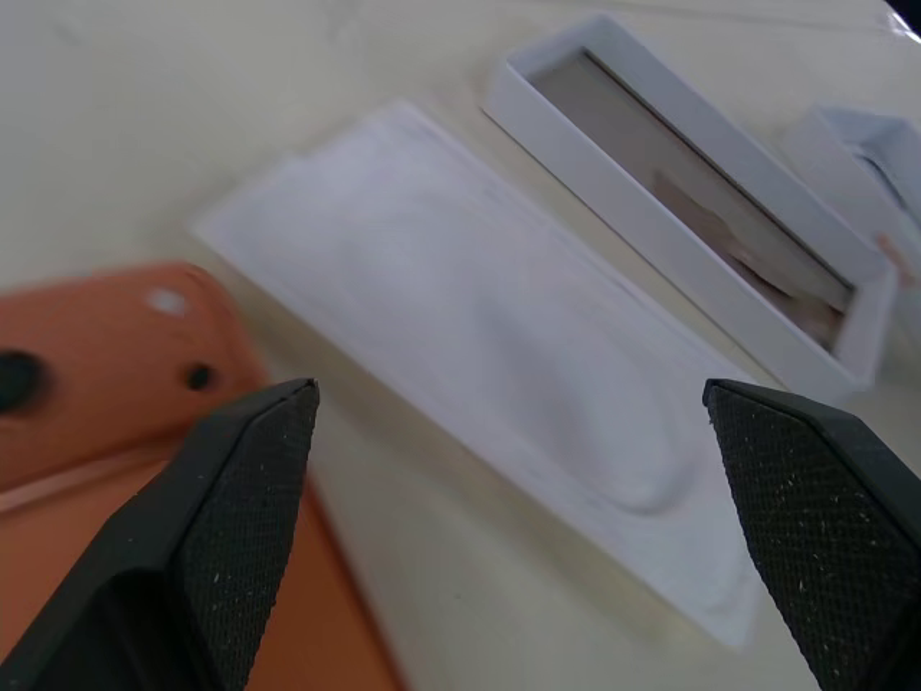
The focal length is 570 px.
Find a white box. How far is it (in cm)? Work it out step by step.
Location: (816, 373)
Endpoints: (525, 47), (878, 359)
Size in the image = √((878 - 525)² + (359 - 47)²) = 471 px
Physical size ≈ 20.7 cm
Depth = focal length · physical size / size in the image = 570 · 20.7 / 471 = 25.1 cm
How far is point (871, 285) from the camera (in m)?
0.297
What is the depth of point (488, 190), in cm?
23.0
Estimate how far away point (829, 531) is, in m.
0.068
